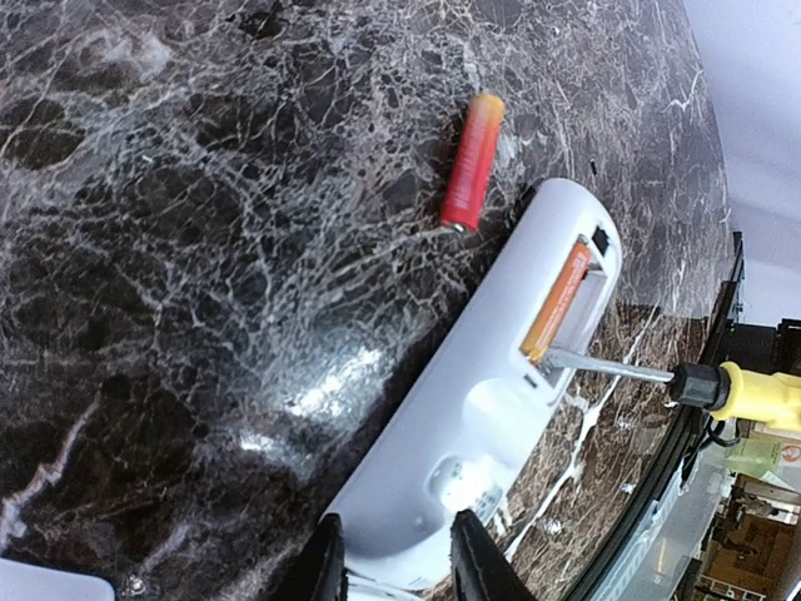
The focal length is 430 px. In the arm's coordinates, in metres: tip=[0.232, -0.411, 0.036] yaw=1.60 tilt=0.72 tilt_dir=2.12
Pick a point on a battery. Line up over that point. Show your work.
Battery: pixel (468, 182)
Going straight down, the gripper lands at: (384, 519)
Offset right in the picture ≈ 0.035 m
Offset up in the picture ≈ 0.085 m
Picture right, in the arm's axes = (cos(yaw), sin(yaw)) = (cos(1.60), sin(1.60)) = (-0.029, 1.000)
Picture up, in the arm's axes = (-sin(yaw), cos(yaw)) = (-1.000, -0.029)
Move = offset right × picture right + offset up × picture up = 0.035 × (-0.029, 1.000) + 0.085 × (-1.000, -0.029) = (-0.086, 0.033) m
Goal = tip + move = (0.232, -0.411) + (-0.086, 0.033) = (0.146, -0.378) m
Length of the move = √((-0.086)² + 0.033²) = 0.092 m
Lined up already (within 0.02 m)? 0.092 ≥ 0.02, so no
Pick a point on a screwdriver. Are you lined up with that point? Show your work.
Screwdriver: pixel (727, 391)
Going straight down, the gripper lands at: (384, 519)
Offset right in the picture ≈ 0.091 m
Offset up in the picture ≈ 0.023 m
Picture right, in the arm's axes = (cos(yaw), sin(yaw)) = (cos(1.60), sin(1.60)) = (-0.029, 1.000)
Picture up, in the arm's axes = (-sin(yaw), cos(yaw)) = (-1.000, -0.029)
Move = offset right × picture right + offset up × picture up = 0.091 × (-0.029, 1.000) + 0.023 × (-1.000, -0.029) = (-0.026, 0.090) m
Goal = tip + move = (0.232, -0.411) + (-0.026, 0.090) = (0.206, -0.321) m
Length of the move = √((-0.026)² + 0.090²) = 0.094 m
Lined up (within 0.02 m)? 0.094 ≥ 0.02, so no
